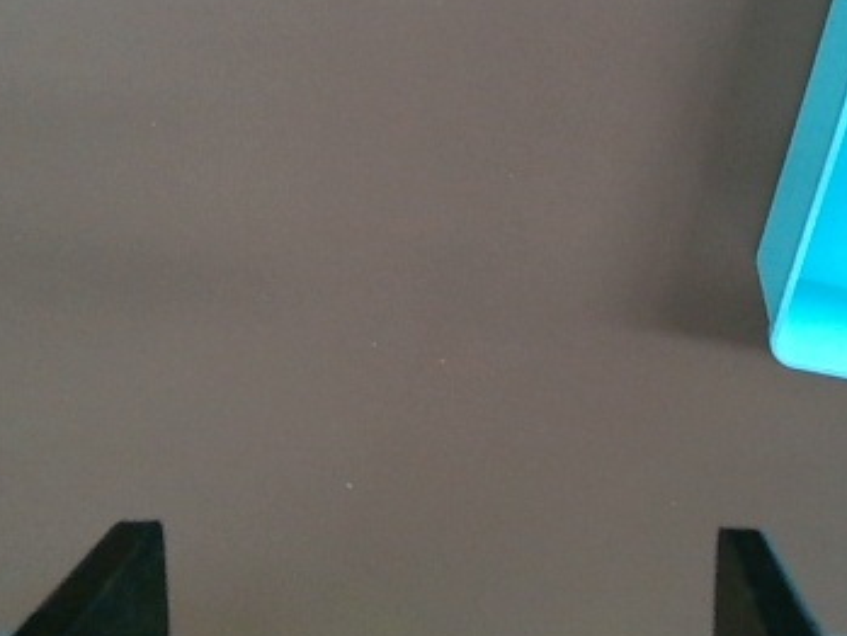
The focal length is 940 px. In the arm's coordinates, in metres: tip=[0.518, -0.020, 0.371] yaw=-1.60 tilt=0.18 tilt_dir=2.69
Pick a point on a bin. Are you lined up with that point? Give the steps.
Bin: pixel (826, 168)
Where the gripper would land: (534, 128)
Gap right in the image ≈ 0.136 m
Gap up in the image ≈ 0.002 m
Image right, in the arm's axes = (cos(yaw), sin(yaw)) = (cos(-1.60), sin(-1.60)) = (-0.029, -1.000)
Image up, in the arm's axes = (-sin(yaw), cos(yaw)) = (1.000, -0.029)
Move = gap right × image right + gap up × image up = 0.136 × (-0.029, -1.000) + 0.002 × (1.000, -0.029) = (-0.002, -0.136) m
New position = tip + move = (0.518, -0.020) + (-0.002, -0.136) = (0.516, -0.156) m
Length of the move = √((-0.002)² + (-0.136)²) = 0.136 m
Lined up (within 0.02 m)? 0.136 ≥ 0.02, so no
